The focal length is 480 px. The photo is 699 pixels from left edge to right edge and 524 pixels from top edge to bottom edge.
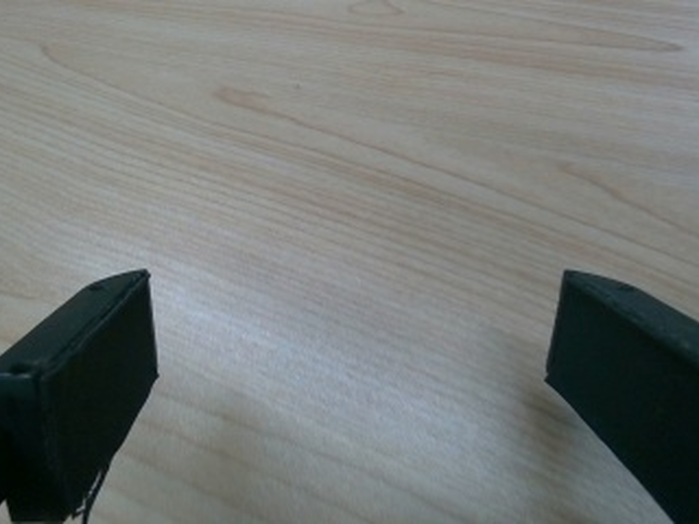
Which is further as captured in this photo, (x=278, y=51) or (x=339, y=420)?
(x=278, y=51)

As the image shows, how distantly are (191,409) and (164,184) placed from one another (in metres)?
0.074

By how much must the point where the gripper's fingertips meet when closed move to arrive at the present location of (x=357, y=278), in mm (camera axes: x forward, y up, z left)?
(18, 2, -2)

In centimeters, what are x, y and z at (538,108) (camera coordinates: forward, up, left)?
(15.3, 4.8, -5.9)

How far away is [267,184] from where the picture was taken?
14.8 centimetres

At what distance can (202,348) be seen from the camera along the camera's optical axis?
0.124 m

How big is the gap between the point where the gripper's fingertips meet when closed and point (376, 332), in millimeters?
17

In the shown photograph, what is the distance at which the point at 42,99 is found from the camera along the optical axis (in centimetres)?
17.6

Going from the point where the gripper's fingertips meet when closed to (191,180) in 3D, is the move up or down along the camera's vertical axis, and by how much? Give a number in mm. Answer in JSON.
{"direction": "up", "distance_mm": 33}

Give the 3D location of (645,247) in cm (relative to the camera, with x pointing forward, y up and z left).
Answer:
(12.9, 0.4, -7.6)

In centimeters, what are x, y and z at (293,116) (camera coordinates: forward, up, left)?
(16.0, 4.9, 1.9)

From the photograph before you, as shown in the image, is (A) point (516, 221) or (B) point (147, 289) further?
(A) point (516, 221)

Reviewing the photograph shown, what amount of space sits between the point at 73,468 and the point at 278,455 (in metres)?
0.056

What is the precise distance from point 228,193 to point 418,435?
0.090 m

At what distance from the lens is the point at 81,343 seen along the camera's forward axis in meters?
0.064

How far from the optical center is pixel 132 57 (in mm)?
183

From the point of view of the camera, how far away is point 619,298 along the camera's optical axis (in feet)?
0.264

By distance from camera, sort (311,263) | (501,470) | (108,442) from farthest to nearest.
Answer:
1. (311,263)
2. (501,470)
3. (108,442)

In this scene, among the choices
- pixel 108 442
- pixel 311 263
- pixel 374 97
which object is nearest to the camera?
pixel 108 442

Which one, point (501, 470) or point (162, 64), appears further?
point (162, 64)

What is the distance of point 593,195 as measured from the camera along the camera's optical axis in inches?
5.38

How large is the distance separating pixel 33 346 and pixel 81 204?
0.104 meters

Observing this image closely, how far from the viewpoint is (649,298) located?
0.267 ft

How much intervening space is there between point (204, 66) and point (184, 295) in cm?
9.5

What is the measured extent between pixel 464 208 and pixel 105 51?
6.20 inches

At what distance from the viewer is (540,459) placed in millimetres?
107

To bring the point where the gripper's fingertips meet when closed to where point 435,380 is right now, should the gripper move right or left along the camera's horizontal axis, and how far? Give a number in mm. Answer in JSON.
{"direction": "right", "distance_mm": 21}
